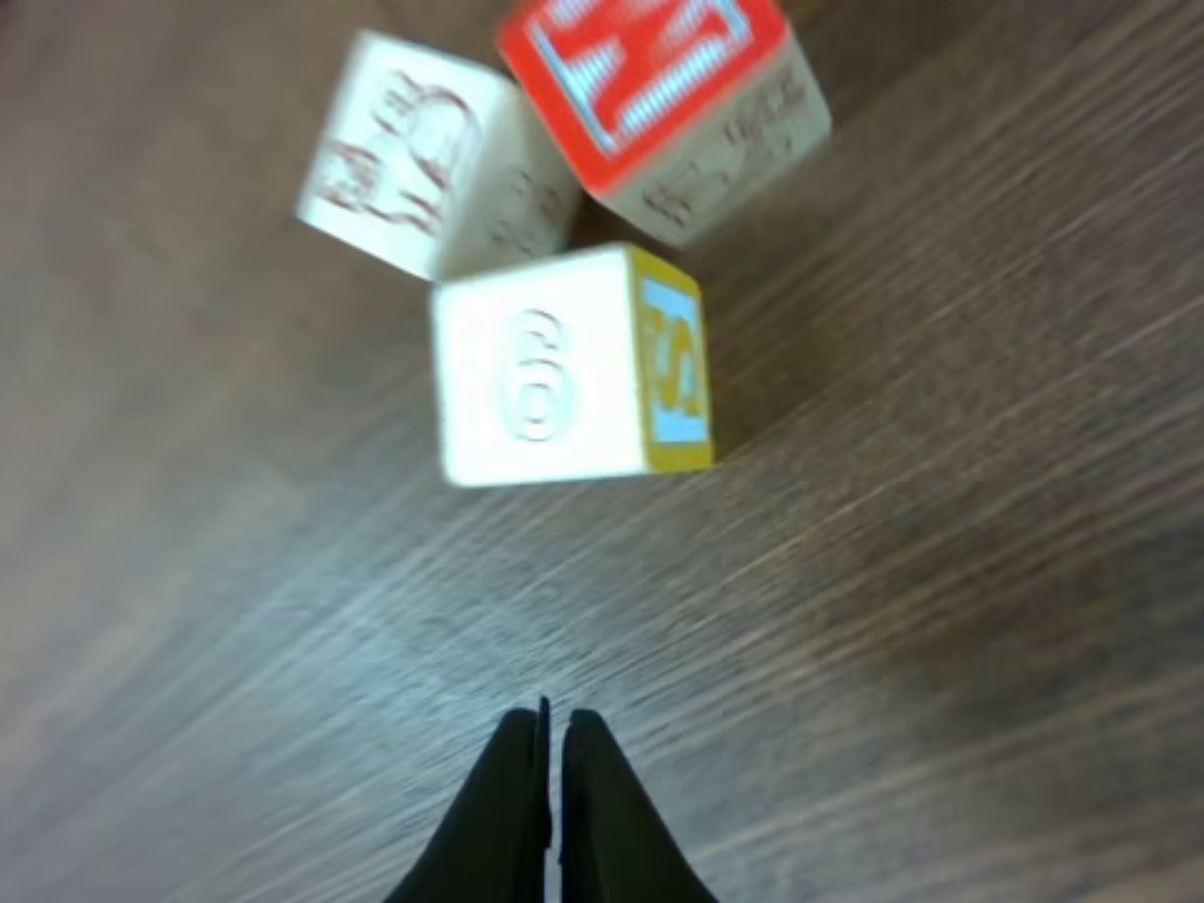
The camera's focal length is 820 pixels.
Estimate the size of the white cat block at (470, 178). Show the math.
True size ≈ 4.1 cm
Edges: (327, 126), (569, 215)
Apparent size = √((569 - 327)² + (215 - 126)²) = 258 px
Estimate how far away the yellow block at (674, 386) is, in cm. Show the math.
True size ≈ 2.9 cm
Edges: (667, 265), (679, 470)
Apparent size = √((679 - 667)² + (470 - 265)²) = 205 px
Depth = focal length × true size / apparent size = 820 × 2.9 / 205 = 11.6 cm
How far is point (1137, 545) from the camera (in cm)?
10.2
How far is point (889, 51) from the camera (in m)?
0.12
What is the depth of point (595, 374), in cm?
10.5
